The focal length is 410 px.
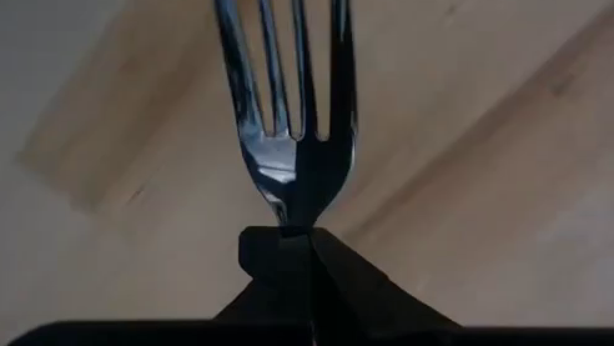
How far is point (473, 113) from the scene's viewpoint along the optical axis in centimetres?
11.7

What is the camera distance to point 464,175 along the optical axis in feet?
0.407

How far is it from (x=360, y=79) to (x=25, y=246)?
0.117 m

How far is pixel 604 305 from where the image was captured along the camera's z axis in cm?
14.8

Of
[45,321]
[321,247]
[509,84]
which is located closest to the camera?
[321,247]

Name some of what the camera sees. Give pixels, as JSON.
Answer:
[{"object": "red-handled fork", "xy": [302, 174]}]

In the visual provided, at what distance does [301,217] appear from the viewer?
11.0cm

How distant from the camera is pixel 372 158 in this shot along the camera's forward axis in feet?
0.393

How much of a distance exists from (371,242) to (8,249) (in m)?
0.118

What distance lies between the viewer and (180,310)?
0.138 m

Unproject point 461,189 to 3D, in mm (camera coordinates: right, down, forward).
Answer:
(47, 5, 126)

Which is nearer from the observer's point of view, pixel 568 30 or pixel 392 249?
pixel 568 30

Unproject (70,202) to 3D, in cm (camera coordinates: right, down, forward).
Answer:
(-7.3, 0.9, 11.9)

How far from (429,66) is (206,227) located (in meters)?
0.080

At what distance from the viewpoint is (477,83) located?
11.3 cm

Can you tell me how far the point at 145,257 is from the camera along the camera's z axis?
0.128 m
